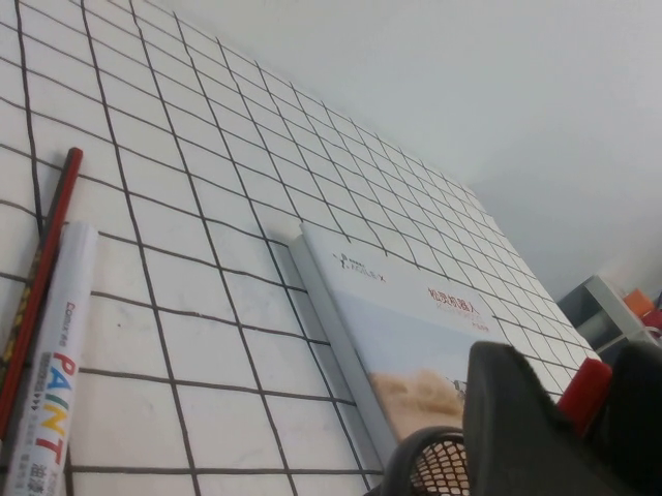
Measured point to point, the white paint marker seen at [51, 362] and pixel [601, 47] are 80.7 cm apart.
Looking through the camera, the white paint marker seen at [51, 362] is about 20.4 cm away.
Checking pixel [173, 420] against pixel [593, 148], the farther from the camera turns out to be pixel [593, 148].
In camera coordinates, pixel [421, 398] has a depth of 34.2 cm.
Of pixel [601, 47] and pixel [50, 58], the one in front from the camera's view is pixel [50, 58].
